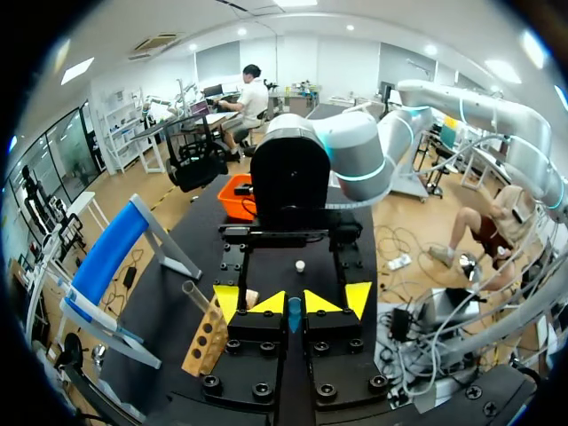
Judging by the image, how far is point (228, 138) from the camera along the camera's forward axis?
2.113 metres

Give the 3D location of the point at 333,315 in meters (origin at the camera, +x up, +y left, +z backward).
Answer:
(-0.046, -0.019, -0.084)

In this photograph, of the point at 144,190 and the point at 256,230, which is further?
the point at 144,190

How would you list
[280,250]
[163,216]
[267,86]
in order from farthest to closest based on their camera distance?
[267,86]
[163,216]
[280,250]

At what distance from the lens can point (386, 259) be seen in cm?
140.2

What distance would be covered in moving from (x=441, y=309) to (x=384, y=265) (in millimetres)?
648

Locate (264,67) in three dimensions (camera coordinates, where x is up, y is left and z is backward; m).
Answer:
(4.189, 0.801, -3.755)

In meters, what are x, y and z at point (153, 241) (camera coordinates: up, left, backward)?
(-0.053, 0.382, -0.407)

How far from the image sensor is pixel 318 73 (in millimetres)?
3690

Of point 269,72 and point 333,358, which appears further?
point 269,72

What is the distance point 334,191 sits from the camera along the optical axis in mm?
746

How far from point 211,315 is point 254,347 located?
0.307m

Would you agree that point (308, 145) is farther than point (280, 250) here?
No

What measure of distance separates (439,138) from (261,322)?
9.475ft

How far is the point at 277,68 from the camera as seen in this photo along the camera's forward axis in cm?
375.9

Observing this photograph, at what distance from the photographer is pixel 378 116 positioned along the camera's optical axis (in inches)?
139.22

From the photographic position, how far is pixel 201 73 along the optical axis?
3.966 meters

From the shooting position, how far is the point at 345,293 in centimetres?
13.1

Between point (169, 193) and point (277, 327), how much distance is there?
2.616 metres

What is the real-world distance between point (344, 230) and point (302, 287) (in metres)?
0.330

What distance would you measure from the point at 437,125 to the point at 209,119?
3964 millimetres

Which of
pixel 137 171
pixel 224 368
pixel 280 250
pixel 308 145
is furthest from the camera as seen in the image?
pixel 137 171

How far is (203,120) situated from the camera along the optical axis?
55.22 inches
